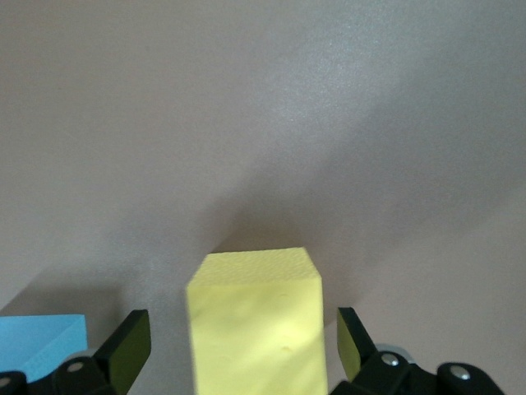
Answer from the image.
Suppose the yellow block at (256, 306) leans over sideways onto the blue block at (37, 343). Which side of the yellow block at (256, 306) should be propped, left or right, camera's view?
Left.
Between the blue block at (37, 343) and the yellow block at (256, 306), which has the smaller pixel column number, counting from the image's left edge: the blue block at (37, 343) or the yellow block at (256, 306)?
The blue block.
